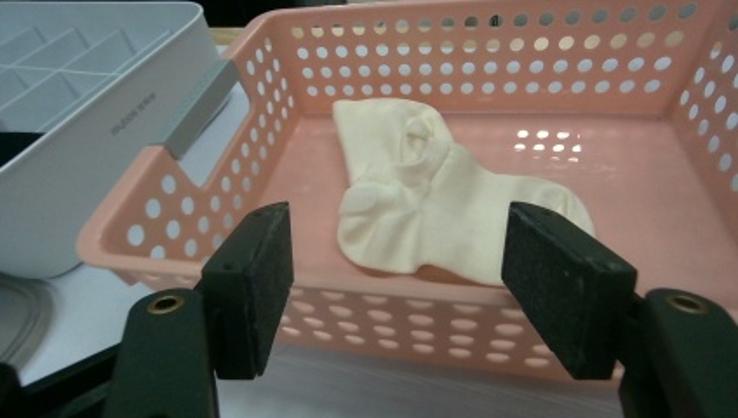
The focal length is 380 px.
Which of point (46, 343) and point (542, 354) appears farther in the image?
point (46, 343)

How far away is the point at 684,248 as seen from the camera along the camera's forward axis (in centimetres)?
19.5

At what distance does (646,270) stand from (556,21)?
0.510ft

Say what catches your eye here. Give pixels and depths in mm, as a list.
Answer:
- cream sock (427,204): 218 mm
- pink perforated basket (486,60): 258 mm

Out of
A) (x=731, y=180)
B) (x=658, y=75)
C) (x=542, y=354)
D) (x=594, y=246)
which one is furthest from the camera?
(x=658, y=75)

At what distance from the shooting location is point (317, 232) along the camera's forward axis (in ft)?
0.777

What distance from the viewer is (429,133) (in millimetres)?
253

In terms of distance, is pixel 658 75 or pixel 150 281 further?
pixel 658 75

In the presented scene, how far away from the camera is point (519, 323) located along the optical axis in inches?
4.65

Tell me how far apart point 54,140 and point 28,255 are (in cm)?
7.0

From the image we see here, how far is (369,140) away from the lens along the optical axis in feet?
0.815

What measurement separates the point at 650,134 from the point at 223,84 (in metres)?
0.275

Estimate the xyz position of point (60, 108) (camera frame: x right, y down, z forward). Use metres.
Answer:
(-0.264, -0.085, 0.321)

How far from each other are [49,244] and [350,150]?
190mm

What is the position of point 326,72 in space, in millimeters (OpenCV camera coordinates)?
(-32, -104, 289)

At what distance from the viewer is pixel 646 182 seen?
0.740 ft

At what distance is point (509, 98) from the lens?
0.274 m

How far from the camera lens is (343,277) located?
12.0 centimetres
